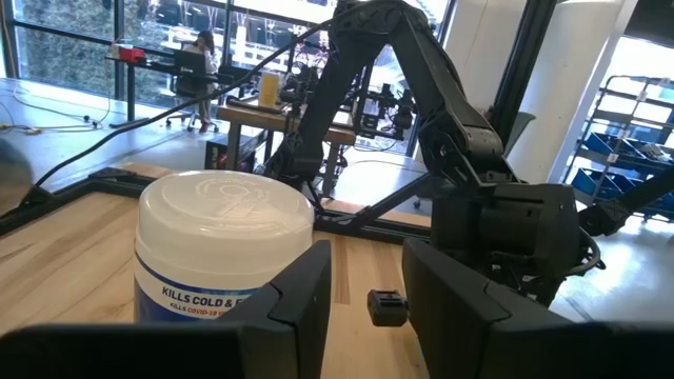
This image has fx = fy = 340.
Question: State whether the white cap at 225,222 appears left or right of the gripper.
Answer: left

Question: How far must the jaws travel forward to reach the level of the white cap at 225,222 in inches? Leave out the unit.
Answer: 2.6

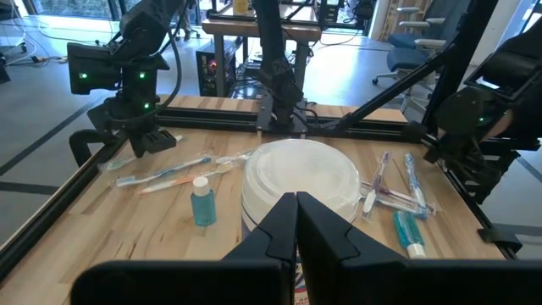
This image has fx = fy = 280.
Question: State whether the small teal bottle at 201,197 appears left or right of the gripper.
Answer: left

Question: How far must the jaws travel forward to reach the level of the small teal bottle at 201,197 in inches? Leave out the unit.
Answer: 10.4

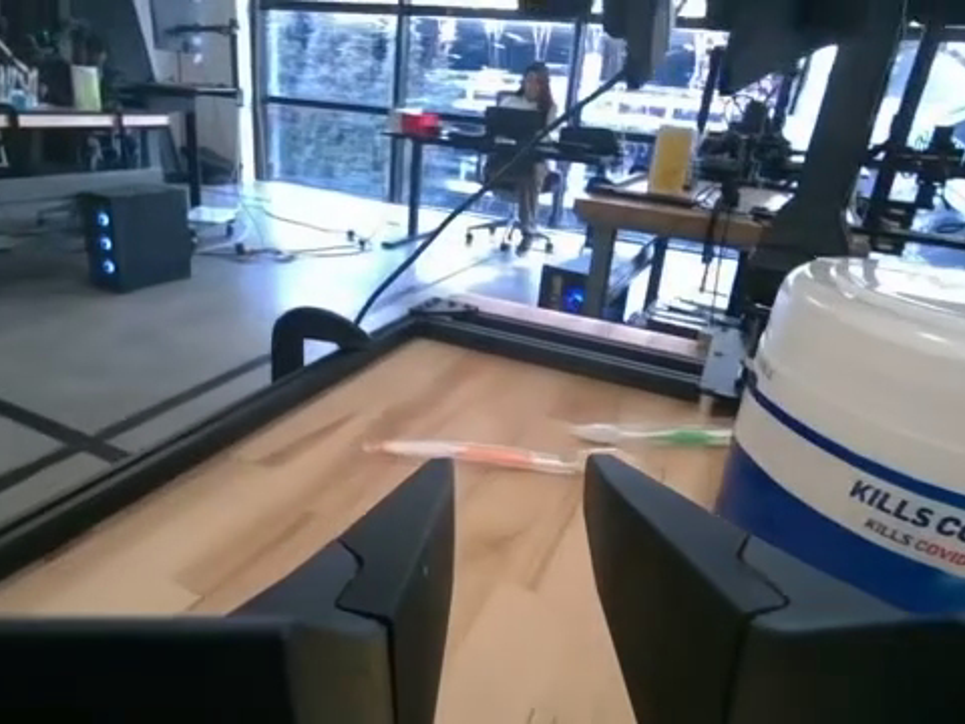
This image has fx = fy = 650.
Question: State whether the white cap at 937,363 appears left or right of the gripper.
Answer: right

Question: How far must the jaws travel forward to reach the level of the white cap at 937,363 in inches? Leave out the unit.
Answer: 1.3

